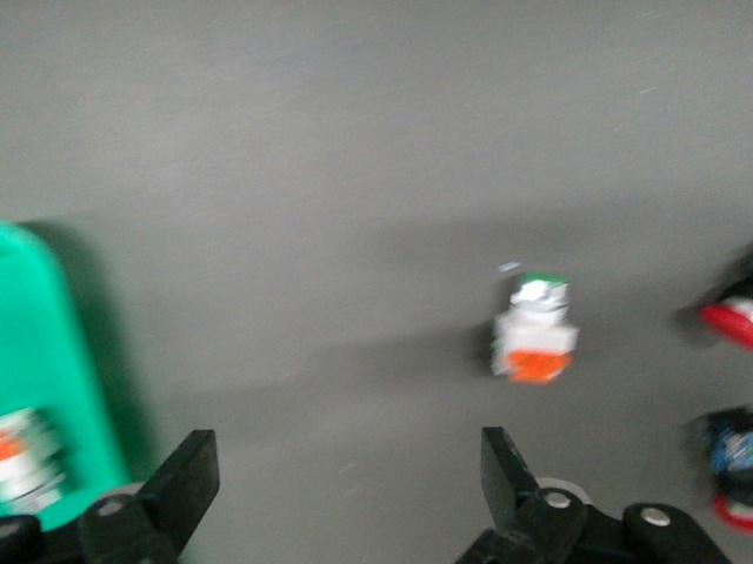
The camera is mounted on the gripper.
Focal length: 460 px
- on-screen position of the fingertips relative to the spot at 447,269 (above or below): Below.
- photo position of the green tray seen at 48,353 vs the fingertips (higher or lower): Higher.
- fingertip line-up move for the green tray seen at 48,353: 0.208 m left, 0.007 m up.
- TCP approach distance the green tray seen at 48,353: 0.134 m.
